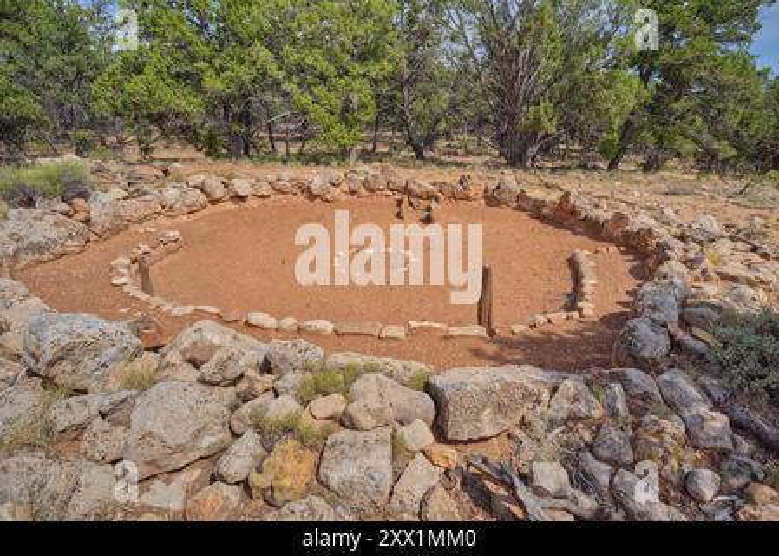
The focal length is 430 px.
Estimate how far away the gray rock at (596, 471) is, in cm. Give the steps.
Opposite edges: (579, 455), (609, 494)
Real span ≈ 32.4 cm
Span in pixels = sqrt((609 - 579)^2 + (494 - 455)^2) = 49 px
Depth = focal length * real span / span in pixels = 430 * 32.4 / 49 = 284.3 cm
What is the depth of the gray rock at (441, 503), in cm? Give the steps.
Opposite edges: (420, 515), (461, 515)
Real span ≈ 26.0 cm
Span in pixels = 461 - 420 = 41 px
Depth = focal length * real span / span in pixels = 430 * 26.0 / 41 = 272.7 cm
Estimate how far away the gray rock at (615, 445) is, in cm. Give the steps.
Opposite edges: (613, 424), (613, 465)
Real span ≈ 28.5 cm
Span in pixels = 465 - 424 = 41 px
Depth = focal length * real span / span in pixels = 430 * 28.5 / 41 = 298.9 cm
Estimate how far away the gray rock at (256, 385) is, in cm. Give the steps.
Opposite edges: (234, 385), (273, 385)
Real span ≈ 31.3 cm
Span in pixels = 273 - 234 = 39 px
Depth = focal length * real span / span in pixels = 430 * 31.3 / 39 = 345.1 cm
